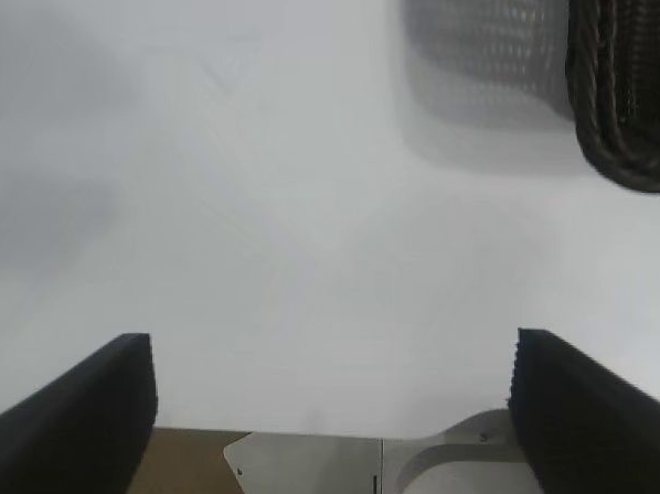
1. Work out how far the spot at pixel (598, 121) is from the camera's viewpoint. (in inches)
In this image, the depth of the spot at pixel (598, 121) is roughly 10.4 in.
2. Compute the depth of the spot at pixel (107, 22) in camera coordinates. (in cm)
The spot at pixel (107, 22) is at a depth of 34.9 cm.
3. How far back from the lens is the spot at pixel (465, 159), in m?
The distance between the lens and the spot at pixel (465, 159) is 0.353 m.
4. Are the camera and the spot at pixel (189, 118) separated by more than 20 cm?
yes
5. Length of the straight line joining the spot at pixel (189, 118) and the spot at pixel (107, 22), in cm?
The distance from the spot at pixel (189, 118) to the spot at pixel (107, 22) is 7.5 cm.
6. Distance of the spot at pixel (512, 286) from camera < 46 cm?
yes
